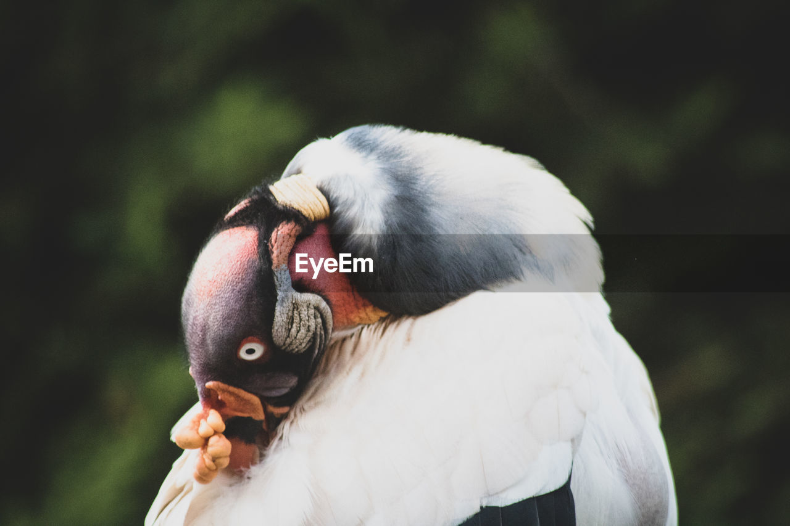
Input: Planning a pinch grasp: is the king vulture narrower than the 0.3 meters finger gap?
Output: Yes.
